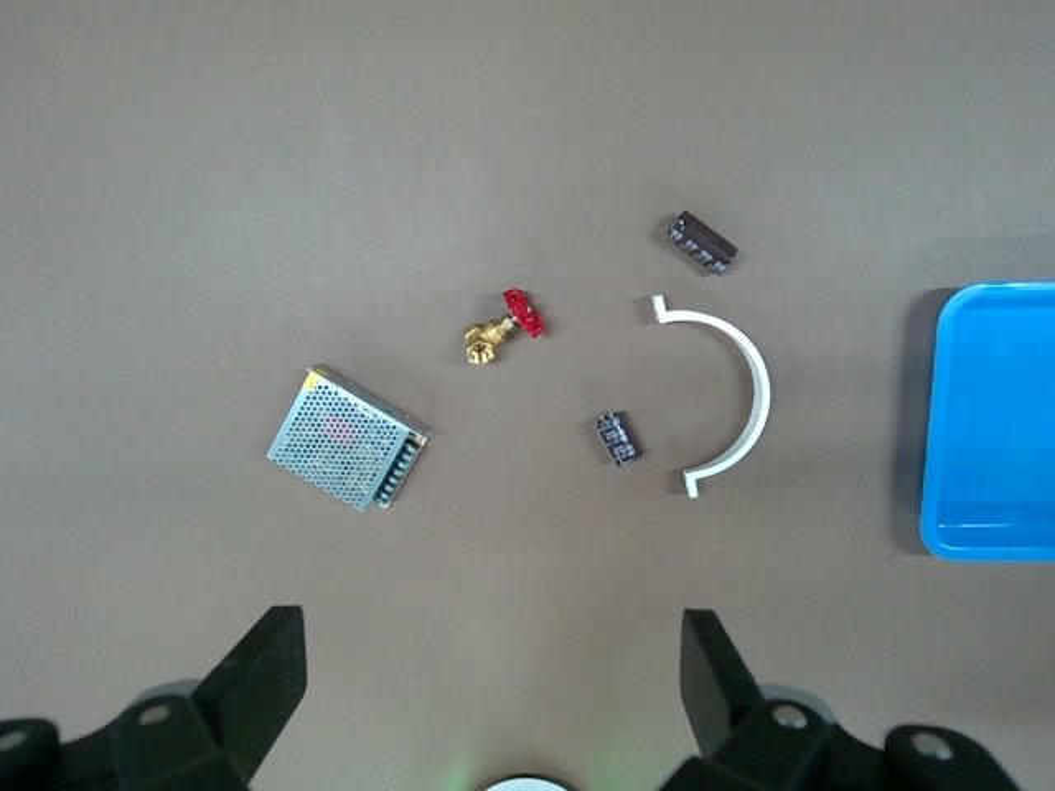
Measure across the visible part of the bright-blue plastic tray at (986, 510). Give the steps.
Real size ≈ 26.2 cm
Opposite edges: (988, 284), (988, 559)
Size in pixels = 559 - 284 = 275 px
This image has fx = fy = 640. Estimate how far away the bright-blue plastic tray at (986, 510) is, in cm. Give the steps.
Distance from the camera = focal length · real size / size in pixels = 640 · 26.2 / 275 = 61.0 cm
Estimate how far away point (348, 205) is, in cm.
60.9
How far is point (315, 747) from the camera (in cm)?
71.2
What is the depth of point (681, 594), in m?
0.662
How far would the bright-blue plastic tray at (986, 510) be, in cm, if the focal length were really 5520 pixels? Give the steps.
Distance from the camera = focal length · real size / size in pixels = 5520 · 26.2 / 275 = 525.9 cm
